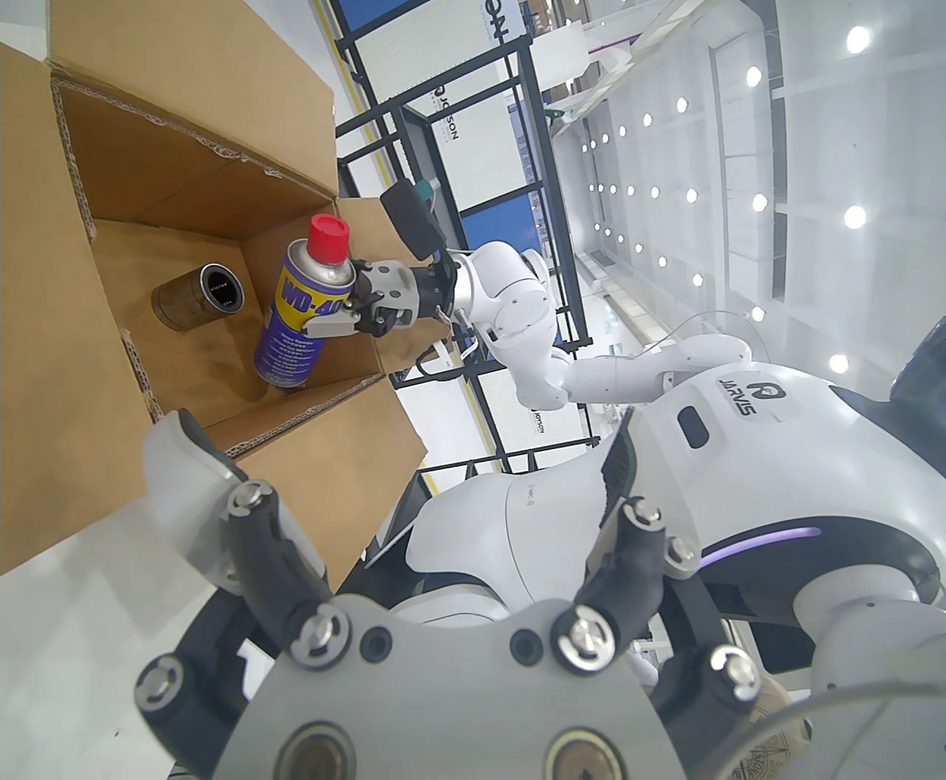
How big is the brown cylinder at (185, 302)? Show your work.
Actual span ≈ 8.6 cm
Edge pixels: (156, 315), (239, 281)
Span in pixels = sqrt((239 - 156)^2 + (315 - 281)^2) = 90 px
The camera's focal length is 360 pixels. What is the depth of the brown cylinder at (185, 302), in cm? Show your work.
Depth = focal length * actual span / span in pixels = 360 * 8.6 / 90 = 34.4 cm
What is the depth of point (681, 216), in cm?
462.0
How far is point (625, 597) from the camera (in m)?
0.065
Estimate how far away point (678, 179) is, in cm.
446.4
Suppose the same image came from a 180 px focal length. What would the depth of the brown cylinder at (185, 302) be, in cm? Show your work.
Depth = focal length * actual span / span in pixels = 180 * 8.6 / 90 = 17.2 cm
